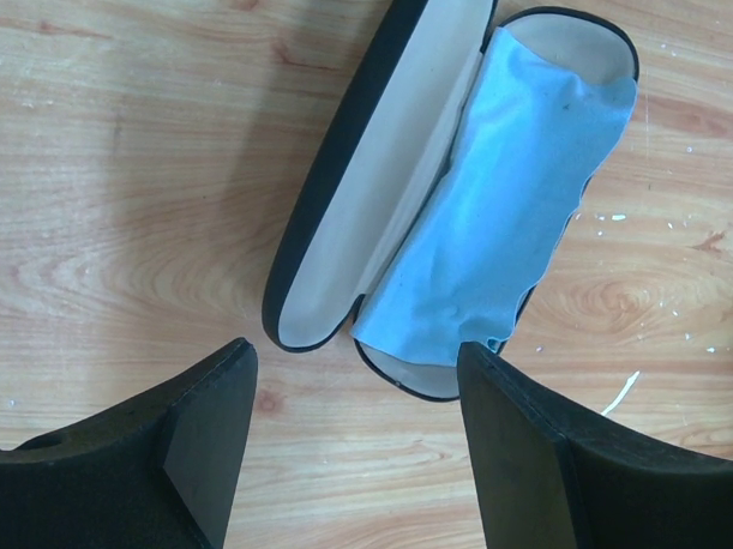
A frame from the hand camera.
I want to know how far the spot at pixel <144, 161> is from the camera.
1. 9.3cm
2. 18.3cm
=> 2
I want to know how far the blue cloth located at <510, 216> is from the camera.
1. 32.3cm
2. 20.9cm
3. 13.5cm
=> 2
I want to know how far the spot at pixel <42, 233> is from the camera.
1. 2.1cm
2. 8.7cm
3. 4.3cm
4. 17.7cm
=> 4
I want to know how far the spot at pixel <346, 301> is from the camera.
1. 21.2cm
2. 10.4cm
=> 1
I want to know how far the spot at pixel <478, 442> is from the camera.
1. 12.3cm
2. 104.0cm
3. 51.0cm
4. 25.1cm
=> 1
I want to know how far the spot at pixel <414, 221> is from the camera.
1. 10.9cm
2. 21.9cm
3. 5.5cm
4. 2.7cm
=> 2
